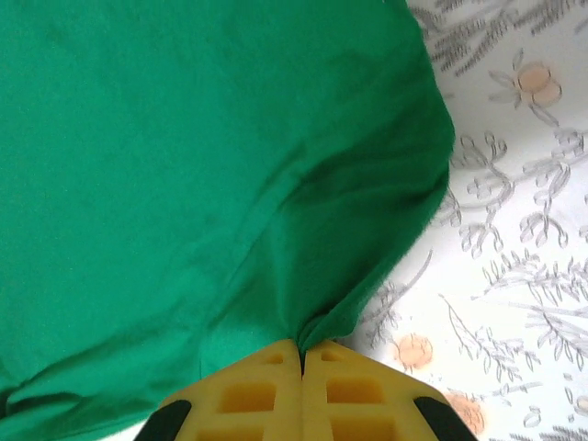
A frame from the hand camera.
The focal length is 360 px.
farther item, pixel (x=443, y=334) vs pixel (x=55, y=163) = pixel (x=55, y=163)
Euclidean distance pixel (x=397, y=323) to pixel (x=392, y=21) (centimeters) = 14.0
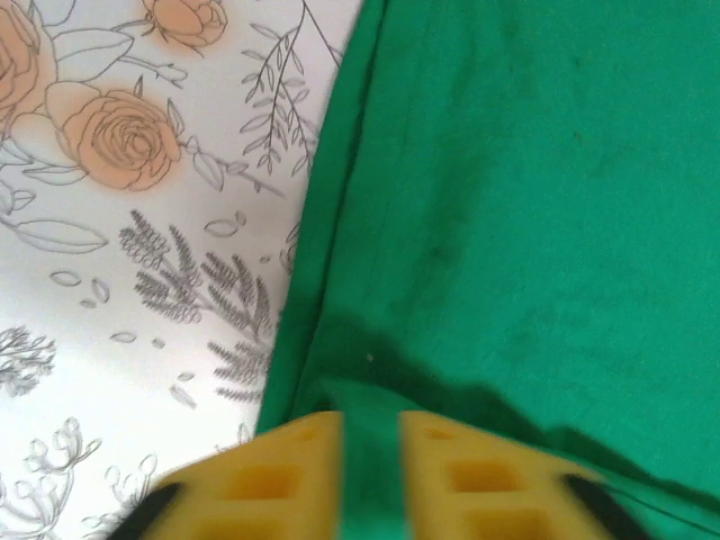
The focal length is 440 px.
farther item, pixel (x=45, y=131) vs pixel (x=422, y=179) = pixel (x=422, y=179)
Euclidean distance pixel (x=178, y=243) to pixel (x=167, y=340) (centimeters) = 2.8
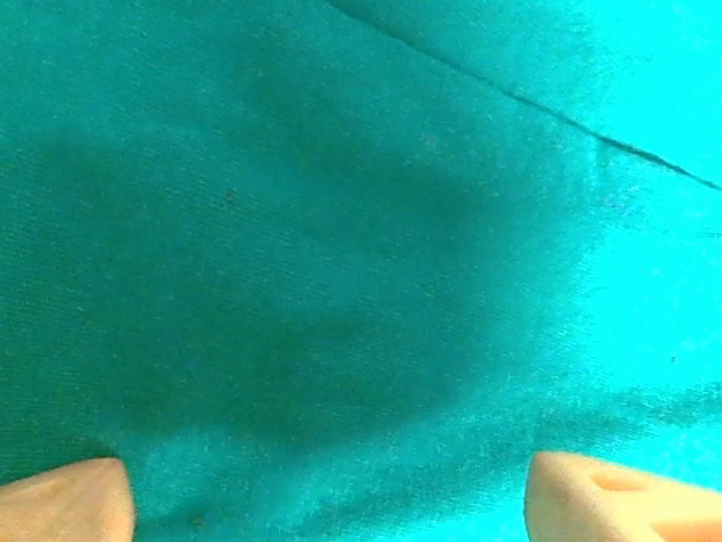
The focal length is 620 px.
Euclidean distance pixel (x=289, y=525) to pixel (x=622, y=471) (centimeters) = 5.1
